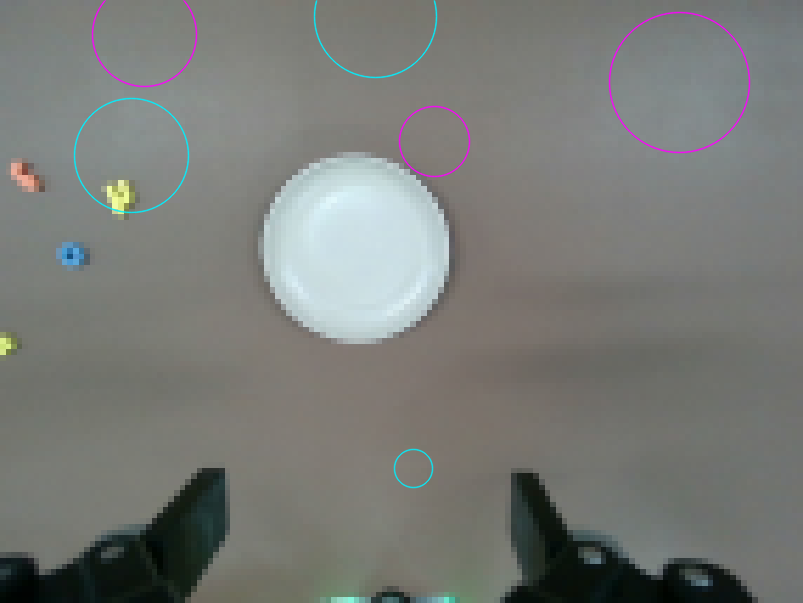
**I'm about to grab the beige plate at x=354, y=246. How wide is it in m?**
About 0.201 meters.

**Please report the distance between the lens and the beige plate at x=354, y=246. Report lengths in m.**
About 0.535 meters.

